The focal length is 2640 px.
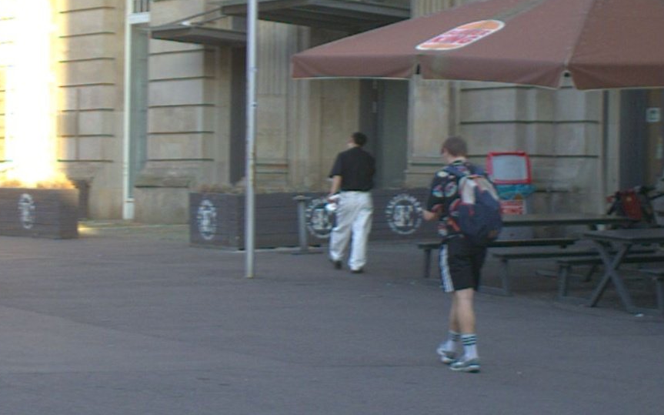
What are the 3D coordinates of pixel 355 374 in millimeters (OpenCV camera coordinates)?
(165, 1185, 18922)

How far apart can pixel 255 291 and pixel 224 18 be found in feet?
54.2

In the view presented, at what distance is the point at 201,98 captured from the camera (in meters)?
45.5

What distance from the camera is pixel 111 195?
47714 mm

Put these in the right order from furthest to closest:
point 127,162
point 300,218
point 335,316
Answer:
point 127,162 → point 300,218 → point 335,316

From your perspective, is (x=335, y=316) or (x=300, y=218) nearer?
(x=335, y=316)

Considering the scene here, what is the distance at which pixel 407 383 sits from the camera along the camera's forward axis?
18.5 m

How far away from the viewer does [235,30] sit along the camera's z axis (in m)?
43.0

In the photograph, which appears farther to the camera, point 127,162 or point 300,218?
point 127,162

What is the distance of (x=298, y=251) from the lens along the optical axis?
33.3 m

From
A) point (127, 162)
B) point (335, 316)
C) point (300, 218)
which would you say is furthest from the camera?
point (127, 162)

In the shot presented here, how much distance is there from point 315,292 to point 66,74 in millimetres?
25597

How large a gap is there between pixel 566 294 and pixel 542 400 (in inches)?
372

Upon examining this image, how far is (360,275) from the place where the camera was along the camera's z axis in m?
28.8

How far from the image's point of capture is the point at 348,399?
1719 cm

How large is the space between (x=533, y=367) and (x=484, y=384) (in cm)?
151

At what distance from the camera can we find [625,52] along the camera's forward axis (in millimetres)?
26402

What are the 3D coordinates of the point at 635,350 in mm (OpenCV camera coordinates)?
(2445, 1147, 21507)

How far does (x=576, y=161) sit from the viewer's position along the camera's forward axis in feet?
118

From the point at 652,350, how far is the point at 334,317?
348 cm

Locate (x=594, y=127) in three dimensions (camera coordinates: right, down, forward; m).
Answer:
(3.53, -1.07, 35.84)

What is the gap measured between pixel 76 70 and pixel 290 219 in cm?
1679

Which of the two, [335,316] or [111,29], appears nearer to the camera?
[335,316]
